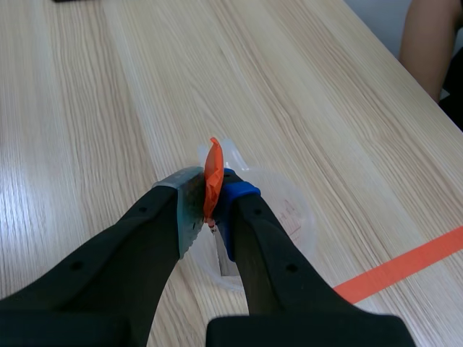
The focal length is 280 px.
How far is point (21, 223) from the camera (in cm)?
27.3
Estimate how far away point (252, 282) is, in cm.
7.9
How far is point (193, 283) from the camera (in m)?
0.262
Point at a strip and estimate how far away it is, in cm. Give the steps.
Position in the image: (370, 282)
Edges: (398, 257), (407, 276)
Size in pixels = √((407 - 398)² + (276 - 257)²) = 21 px
Actual size ≈ 2.0 cm
Distance = focal length × actual size / size in pixels = 280 × 2.0 / 21 = 26.7 cm
